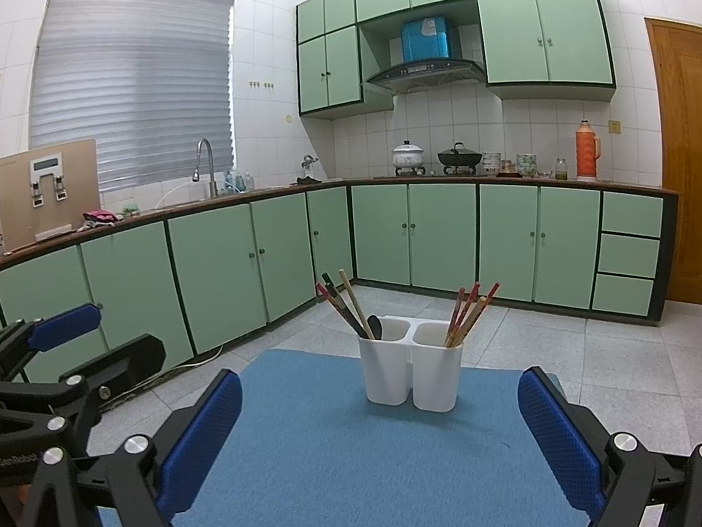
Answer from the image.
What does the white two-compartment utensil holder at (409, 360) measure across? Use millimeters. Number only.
140
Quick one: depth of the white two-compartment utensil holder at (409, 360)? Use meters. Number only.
0.463
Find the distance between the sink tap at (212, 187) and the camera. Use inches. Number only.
72.8
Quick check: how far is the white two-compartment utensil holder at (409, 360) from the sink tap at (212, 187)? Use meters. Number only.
1.841
